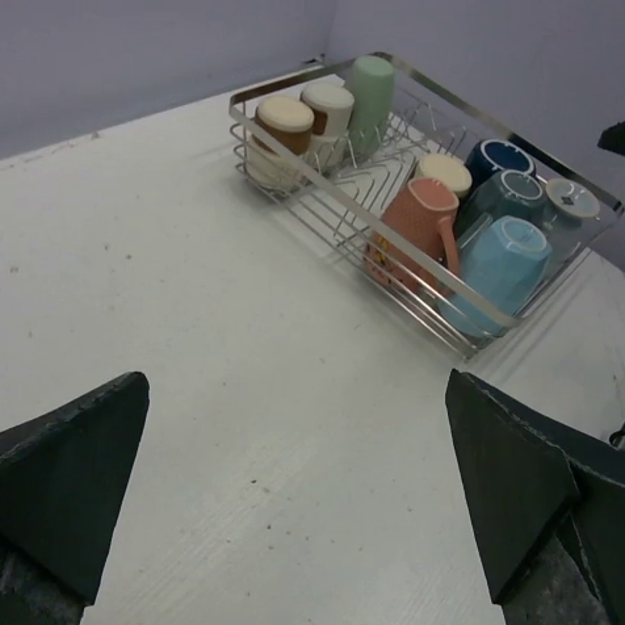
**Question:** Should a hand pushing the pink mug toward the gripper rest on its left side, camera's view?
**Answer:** no

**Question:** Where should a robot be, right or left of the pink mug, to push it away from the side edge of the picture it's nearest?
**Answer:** right

